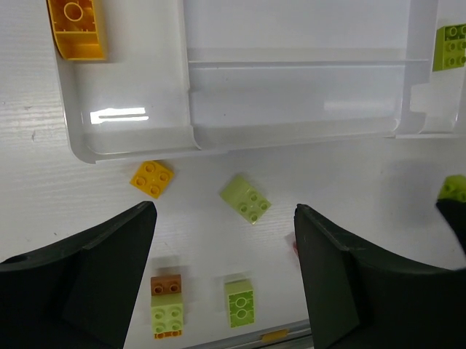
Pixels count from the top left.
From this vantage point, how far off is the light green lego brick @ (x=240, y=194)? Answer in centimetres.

The light green lego brick @ (x=240, y=194) is at a depth of 30.8 centimetres.

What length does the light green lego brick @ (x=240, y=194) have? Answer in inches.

The maximum extent of the light green lego brick @ (x=240, y=194) is roughly 1.9 inches.

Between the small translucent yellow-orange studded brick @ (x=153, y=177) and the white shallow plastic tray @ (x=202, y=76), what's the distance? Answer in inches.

The small translucent yellow-orange studded brick @ (x=153, y=177) and the white shallow plastic tray @ (x=202, y=76) are 4.4 inches apart.

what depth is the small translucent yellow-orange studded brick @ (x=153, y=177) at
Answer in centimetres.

From where the picture was taken, the small translucent yellow-orange studded brick @ (x=153, y=177) is about 28.0 centimetres away.

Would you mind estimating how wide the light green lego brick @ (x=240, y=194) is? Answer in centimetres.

The breadth of the light green lego brick @ (x=240, y=194) is about 3.1 centimetres.

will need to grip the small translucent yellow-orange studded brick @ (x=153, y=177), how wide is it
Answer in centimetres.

The width across the small translucent yellow-orange studded brick @ (x=153, y=177) works out to 3.2 centimetres.

